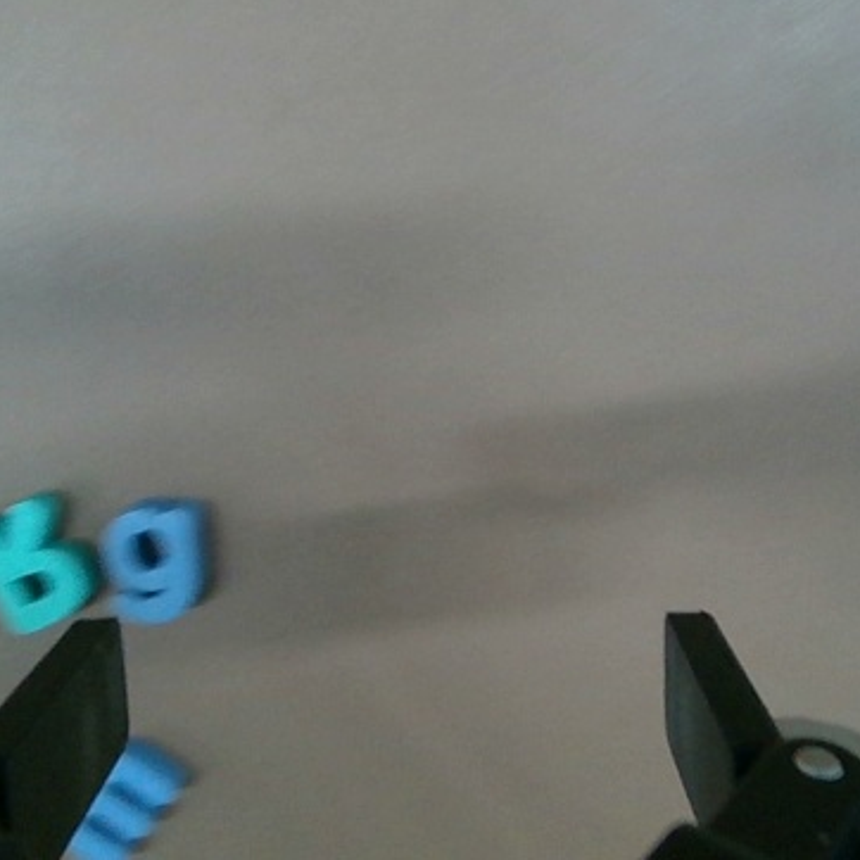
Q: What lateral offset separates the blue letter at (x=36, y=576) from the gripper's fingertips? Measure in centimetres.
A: left: 10.6 centimetres
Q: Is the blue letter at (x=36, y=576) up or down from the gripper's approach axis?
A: down
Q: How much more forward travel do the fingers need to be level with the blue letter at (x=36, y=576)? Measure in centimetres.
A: 9.0 centimetres
